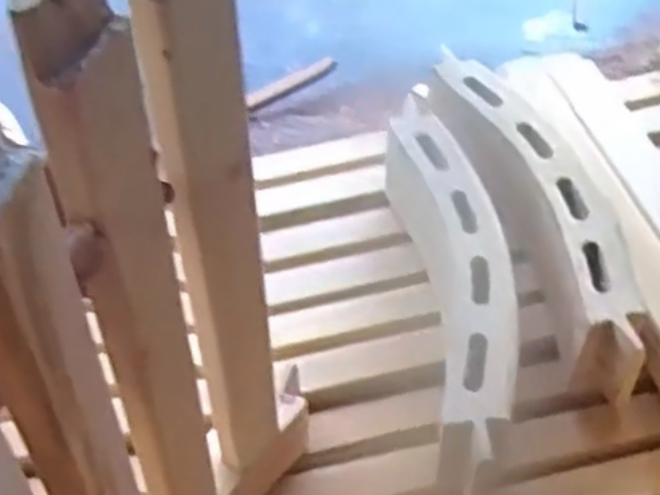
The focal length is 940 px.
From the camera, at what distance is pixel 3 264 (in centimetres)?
28.1

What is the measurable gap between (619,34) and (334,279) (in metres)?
2.011

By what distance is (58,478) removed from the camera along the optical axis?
1.241 feet

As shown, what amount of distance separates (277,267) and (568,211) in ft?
0.756

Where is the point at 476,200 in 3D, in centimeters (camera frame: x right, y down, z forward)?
(10.9, -3.5, 72.8)

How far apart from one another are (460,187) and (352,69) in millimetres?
1866

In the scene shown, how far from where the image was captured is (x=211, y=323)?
1.635 ft

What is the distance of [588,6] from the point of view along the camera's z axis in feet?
8.692

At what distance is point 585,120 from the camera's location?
0.844 metres

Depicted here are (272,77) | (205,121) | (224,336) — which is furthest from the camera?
(272,77)

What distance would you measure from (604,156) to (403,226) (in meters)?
0.171

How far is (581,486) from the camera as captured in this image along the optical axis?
0.664 m

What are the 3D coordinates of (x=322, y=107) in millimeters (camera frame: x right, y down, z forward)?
(-23, -358, 2446)

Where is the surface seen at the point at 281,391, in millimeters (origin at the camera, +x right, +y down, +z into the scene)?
(-35, 102, 662)

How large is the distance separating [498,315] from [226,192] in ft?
0.916

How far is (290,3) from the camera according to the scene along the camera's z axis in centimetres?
270.0

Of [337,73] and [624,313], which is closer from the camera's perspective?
[624,313]

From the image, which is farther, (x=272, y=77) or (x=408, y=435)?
(x=272, y=77)

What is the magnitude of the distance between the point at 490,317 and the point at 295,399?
0.145 metres

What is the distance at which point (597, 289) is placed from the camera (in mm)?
680

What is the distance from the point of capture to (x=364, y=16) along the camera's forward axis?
2.711m

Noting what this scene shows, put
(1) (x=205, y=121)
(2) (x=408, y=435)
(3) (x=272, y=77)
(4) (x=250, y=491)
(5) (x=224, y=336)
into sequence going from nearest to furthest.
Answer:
(1) (x=205, y=121), (5) (x=224, y=336), (4) (x=250, y=491), (2) (x=408, y=435), (3) (x=272, y=77)
